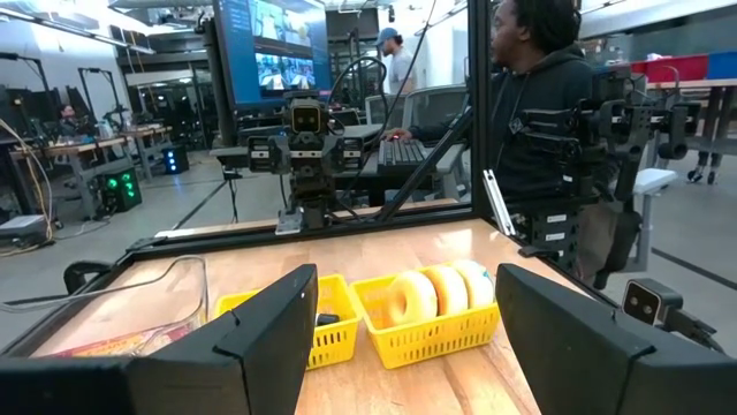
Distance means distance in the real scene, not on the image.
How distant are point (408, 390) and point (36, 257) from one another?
4228mm

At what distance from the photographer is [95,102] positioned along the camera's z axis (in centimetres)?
457.7

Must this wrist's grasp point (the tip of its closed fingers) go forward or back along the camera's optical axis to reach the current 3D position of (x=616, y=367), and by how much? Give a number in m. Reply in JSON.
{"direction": "back", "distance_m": 0.048}

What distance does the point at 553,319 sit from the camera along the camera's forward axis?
0.258 feet

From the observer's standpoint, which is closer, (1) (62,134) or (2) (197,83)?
(1) (62,134)

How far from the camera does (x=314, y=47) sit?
1.538 meters

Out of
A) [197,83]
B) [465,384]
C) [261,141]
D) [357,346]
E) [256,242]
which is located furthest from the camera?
[197,83]

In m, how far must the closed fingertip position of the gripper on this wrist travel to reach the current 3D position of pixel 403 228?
0.688

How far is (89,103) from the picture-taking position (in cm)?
449.1

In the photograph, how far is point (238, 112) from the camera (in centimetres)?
112.4

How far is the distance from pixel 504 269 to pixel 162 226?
4.310 m

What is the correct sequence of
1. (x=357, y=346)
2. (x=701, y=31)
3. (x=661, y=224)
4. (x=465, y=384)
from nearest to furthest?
(x=465, y=384) < (x=357, y=346) < (x=661, y=224) < (x=701, y=31)

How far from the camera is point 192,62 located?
4966mm

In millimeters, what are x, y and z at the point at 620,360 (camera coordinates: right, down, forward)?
(41, 24, 61)

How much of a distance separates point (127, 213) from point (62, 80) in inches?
68.82

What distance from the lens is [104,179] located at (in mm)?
4318

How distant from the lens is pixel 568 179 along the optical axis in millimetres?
894

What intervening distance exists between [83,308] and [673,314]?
788mm

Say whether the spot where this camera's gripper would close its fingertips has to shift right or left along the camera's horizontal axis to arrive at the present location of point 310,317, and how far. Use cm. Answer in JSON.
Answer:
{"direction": "left", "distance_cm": 2.6}

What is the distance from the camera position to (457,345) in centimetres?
40.0

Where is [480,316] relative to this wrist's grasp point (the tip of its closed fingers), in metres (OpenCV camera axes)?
(0.104, 0.091, 0.281)

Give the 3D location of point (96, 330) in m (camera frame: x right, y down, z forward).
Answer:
(-0.381, 0.165, 0.510)

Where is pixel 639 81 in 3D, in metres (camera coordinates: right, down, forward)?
(0.486, -0.235, 0.668)

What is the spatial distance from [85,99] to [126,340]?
5.383 metres

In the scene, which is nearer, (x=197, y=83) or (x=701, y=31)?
(x=701, y=31)

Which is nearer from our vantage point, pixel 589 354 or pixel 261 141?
pixel 589 354

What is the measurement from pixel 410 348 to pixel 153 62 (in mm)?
5750
